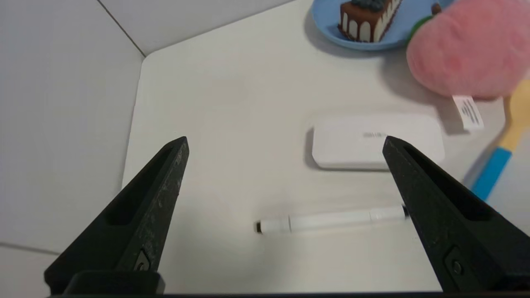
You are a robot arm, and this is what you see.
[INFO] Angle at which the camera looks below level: 55°
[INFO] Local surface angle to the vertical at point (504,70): 28°
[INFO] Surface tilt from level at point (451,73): 61°
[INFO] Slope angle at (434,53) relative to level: 52°
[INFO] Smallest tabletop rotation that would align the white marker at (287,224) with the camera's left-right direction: 1°
